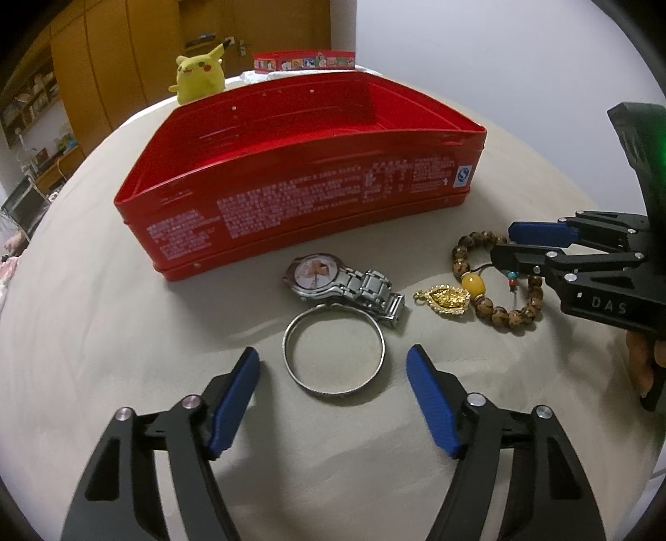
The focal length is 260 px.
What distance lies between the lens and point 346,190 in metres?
0.141

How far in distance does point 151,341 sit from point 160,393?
34mm

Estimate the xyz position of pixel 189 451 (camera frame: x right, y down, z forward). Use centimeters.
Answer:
(-3.9, 4.5, 4.9)

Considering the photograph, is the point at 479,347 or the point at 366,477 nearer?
the point at 366,477

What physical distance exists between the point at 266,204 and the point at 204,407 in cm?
10.3

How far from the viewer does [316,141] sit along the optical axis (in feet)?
0.362

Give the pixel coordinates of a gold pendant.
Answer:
(446, 299)

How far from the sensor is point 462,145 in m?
0.137

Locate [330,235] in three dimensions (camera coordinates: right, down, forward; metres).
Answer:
(-0.002, -0.031, 0.166)

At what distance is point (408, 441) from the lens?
9.4 cm

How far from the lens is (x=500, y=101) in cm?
41.8

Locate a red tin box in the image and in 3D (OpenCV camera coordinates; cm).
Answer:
(291, 200), at (-2.3, -4.6, 13.4)

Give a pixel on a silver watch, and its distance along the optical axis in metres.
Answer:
[346, 285], 0.130 metres

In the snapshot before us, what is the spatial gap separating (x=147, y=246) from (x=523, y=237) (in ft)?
0.849

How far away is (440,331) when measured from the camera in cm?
12.5

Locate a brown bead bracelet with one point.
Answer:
[500, 310]

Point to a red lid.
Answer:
[304,61]

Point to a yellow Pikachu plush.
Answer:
[198,75]

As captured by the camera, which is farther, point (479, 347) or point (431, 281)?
point (431, 281)

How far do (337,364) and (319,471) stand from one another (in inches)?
2.05

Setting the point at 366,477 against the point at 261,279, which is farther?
the point at 261,279

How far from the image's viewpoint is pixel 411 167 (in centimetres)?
14.1

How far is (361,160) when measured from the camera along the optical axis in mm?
128
